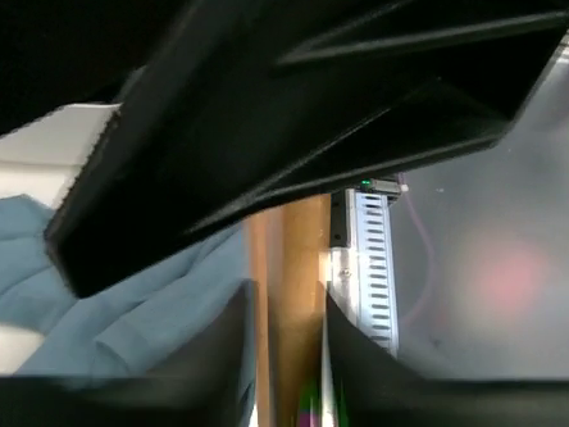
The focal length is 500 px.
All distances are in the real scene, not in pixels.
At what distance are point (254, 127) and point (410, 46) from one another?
2.4cm

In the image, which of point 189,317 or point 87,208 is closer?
point 87,208

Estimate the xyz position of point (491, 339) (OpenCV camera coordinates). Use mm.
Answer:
(220, 133, 521)

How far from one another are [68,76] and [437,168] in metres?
0.580

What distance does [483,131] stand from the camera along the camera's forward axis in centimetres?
8.9

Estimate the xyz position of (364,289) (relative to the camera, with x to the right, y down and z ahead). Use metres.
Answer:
(0.084, 0.080, 0.523)

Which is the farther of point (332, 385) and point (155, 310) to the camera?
point (155, 310)

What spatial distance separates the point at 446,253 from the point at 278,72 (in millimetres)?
541

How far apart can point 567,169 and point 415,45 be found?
69.4 centimetres

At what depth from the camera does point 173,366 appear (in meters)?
0.085

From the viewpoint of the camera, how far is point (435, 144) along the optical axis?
8.6cm

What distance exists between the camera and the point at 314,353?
0.113m

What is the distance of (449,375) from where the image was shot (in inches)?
19.48

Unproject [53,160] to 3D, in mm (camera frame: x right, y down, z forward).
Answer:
(-237, -54, 515)

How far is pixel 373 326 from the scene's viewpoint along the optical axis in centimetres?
50.6

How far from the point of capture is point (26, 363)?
0.398 metres

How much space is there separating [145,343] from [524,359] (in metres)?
0.389

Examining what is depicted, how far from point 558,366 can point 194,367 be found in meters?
0.551

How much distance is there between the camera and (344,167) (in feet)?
0.260

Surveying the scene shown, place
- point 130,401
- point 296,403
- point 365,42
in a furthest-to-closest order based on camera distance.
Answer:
point 296,403 > point 365,42 > point 130,401

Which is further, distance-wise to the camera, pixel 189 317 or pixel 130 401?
pixel 189 317

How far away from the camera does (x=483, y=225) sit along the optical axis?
590 millimetres

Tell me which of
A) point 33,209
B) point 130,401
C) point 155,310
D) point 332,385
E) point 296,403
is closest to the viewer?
point 130,401
